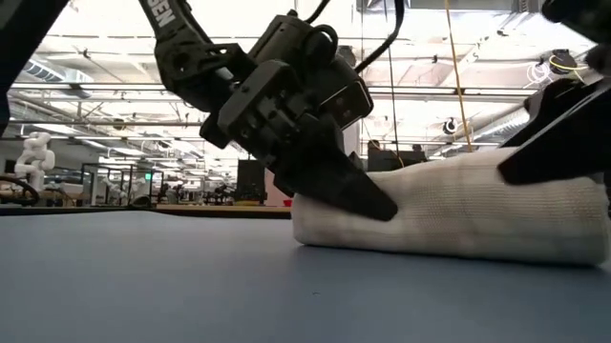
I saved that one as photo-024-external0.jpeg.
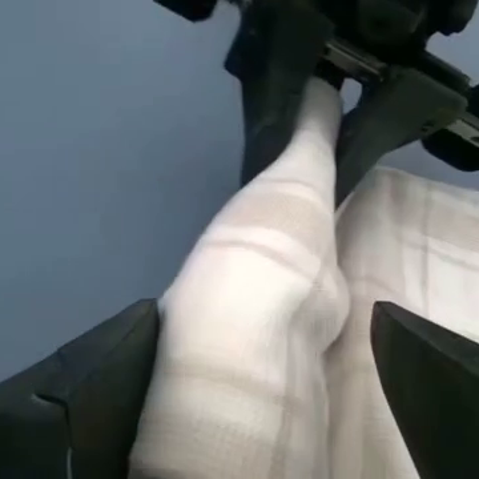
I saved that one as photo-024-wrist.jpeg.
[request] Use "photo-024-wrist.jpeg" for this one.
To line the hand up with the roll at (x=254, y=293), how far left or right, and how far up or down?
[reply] About 0.004 m left and 0.006 m up.
